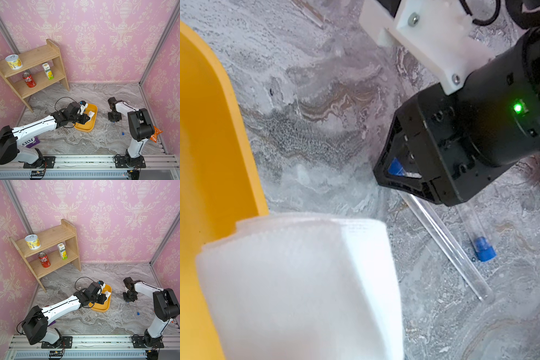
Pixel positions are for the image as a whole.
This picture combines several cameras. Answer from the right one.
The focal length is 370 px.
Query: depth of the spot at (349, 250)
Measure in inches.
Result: 3.4 inches
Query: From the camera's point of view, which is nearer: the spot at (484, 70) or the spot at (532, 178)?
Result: the spot at (484, 70)
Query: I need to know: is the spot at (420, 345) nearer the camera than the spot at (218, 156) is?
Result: nope
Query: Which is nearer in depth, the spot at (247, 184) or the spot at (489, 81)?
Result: the spot at (247, 184)
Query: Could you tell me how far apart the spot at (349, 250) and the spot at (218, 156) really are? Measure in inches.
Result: 5.6 inches
